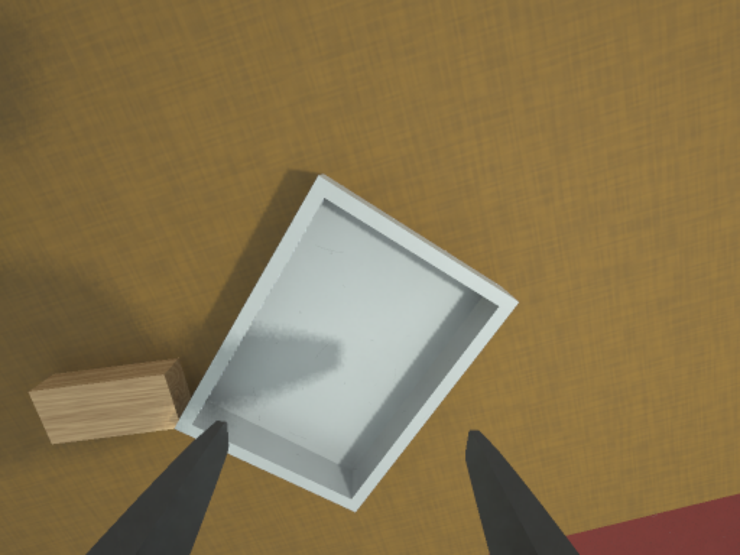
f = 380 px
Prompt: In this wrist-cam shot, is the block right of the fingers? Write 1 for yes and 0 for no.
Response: 0

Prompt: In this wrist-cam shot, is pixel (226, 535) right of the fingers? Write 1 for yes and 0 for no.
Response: 0

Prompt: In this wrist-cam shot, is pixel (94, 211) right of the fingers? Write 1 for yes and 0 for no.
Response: 0

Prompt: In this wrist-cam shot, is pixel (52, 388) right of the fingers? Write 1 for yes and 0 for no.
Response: 0

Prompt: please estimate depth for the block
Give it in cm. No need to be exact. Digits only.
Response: 18

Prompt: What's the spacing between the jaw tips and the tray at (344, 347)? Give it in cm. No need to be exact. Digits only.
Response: 7

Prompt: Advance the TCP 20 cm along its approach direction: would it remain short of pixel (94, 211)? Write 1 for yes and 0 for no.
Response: 0

